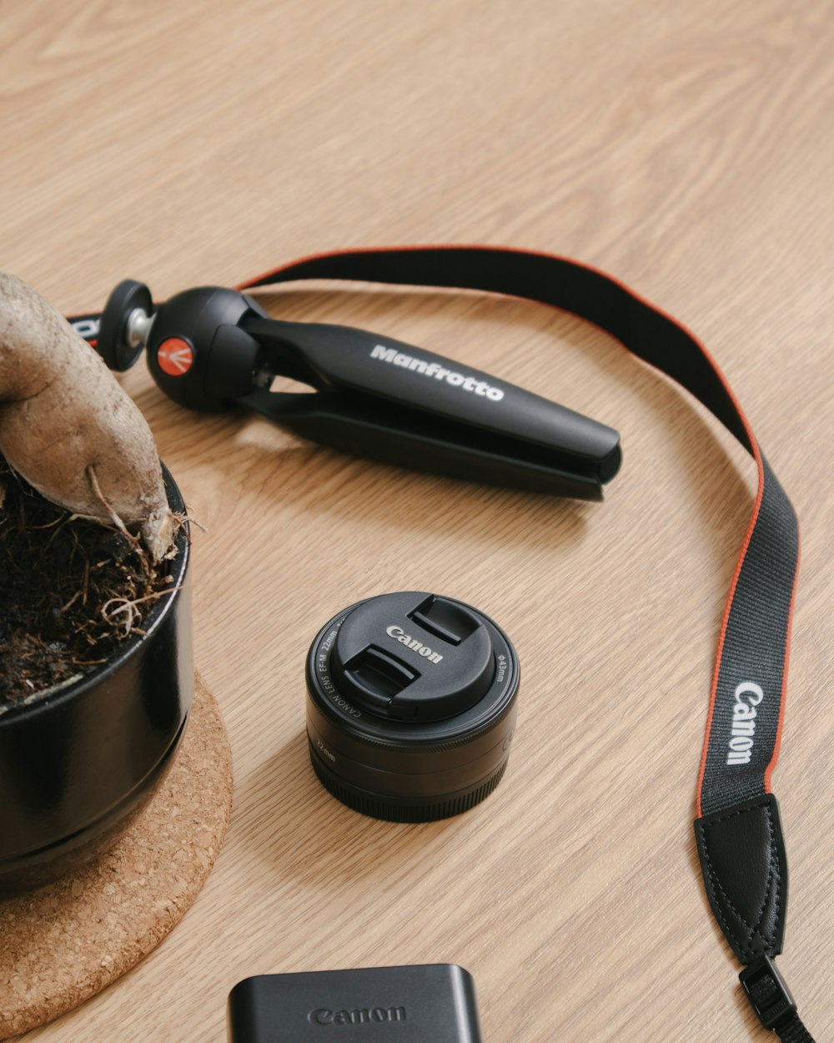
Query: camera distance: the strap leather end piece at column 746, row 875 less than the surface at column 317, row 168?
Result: yes
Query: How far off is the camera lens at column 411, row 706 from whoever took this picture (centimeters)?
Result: 51.1 cm
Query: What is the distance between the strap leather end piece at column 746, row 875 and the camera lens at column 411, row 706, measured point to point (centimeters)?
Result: 11.1 cm
